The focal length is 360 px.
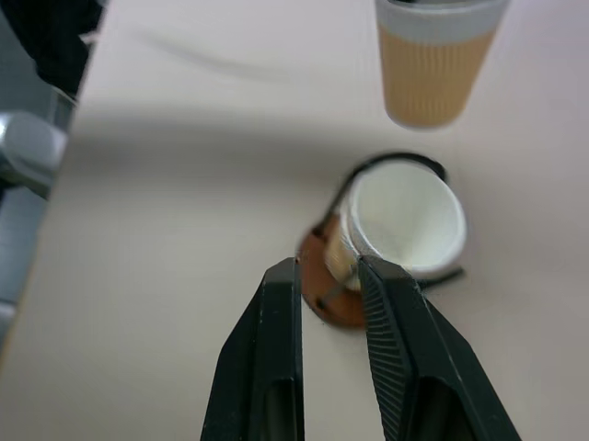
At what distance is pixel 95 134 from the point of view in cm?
32.6

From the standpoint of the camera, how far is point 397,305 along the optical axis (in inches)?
2.87

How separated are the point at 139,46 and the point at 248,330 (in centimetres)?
38.5

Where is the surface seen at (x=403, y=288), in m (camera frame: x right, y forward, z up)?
(0.024, 0.077, -0.015)

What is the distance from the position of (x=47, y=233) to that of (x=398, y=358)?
12.01 inches

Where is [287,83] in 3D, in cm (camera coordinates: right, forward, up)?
(-0.2, 37.3, 14.2)

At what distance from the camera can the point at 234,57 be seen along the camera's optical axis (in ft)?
1.237

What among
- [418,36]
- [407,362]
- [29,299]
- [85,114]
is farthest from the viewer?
[85,114]

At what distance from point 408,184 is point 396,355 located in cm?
18.4

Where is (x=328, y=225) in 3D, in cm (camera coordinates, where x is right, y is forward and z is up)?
(3.2, 30.6, -0.4)

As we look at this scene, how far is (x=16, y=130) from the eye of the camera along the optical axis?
15.47 inches

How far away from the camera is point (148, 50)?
0.367 metres

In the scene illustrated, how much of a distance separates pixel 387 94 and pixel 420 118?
2.7 cm

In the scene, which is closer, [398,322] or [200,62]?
[398,322]

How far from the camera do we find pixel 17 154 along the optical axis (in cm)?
38.8

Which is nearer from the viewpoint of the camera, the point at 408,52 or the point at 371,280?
the point at 371,280

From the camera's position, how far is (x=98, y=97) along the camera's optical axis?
1.118 ft

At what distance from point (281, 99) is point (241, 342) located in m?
0.330

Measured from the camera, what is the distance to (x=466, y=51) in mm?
194

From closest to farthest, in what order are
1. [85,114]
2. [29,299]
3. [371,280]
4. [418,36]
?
1. [371,280]
2. [418,36]
3. [29,299]
4. [85,114]

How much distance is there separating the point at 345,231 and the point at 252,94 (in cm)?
19.9

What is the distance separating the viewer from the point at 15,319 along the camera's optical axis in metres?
0.259

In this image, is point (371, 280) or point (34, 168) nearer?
point (371, 280)
